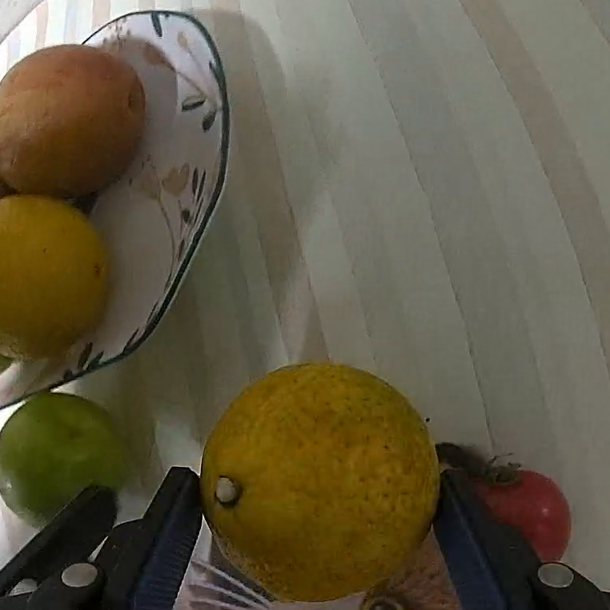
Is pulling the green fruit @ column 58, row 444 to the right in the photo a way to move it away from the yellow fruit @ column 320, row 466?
no
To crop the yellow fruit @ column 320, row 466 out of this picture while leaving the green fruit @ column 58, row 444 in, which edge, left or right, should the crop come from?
right
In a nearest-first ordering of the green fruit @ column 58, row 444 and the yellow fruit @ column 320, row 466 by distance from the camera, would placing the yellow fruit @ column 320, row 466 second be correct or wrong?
wrong
